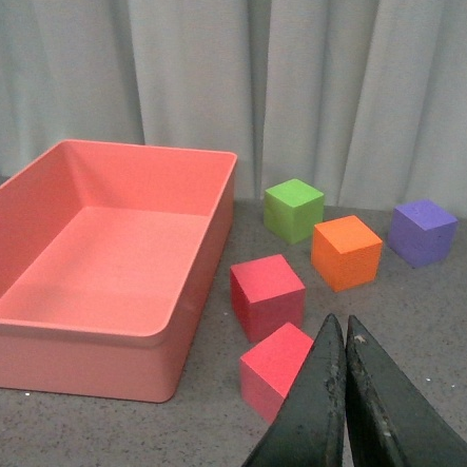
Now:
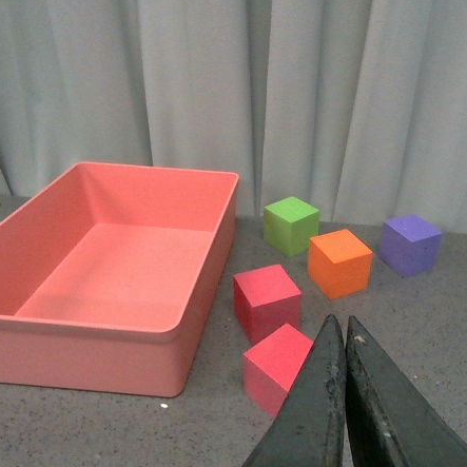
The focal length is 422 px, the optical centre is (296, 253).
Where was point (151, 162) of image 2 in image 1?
[143, 141]
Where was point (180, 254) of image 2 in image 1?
[174, 241]
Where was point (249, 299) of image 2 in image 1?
[247, 294]
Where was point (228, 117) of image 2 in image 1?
[225, 92]
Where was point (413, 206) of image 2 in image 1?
[425, 190]
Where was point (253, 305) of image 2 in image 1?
[251, 300]
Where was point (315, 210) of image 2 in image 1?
[320, 194]
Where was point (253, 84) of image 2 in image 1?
[253, 55]
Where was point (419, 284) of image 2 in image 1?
[431, 275]
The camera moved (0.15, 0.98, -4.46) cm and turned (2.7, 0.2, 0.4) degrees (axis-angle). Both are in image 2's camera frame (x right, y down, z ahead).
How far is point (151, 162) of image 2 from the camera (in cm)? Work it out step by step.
Same point in image 1: (143, 141)
Lens distortion: small
Corrected for the turn = (143, 141) rotated by (-2.7, -0.2, -0.4) degrees = (142, 163)
Parallax in x = 142 - 151 = -9 px, too small to triangulate
Estimated depth ≈ 72.4 cm
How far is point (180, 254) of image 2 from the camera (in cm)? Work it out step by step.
Same point in image 1: (174, 241)
Lens distortion: small
Corrected for the turn = (174, 241) rotated by (-2.7, -0.2, -0.4) degrees = (172, 262)
Parallax in x = 172 - 180 = -8 px, too small to triangulate
Estimated depth ≈ 62.0 cm
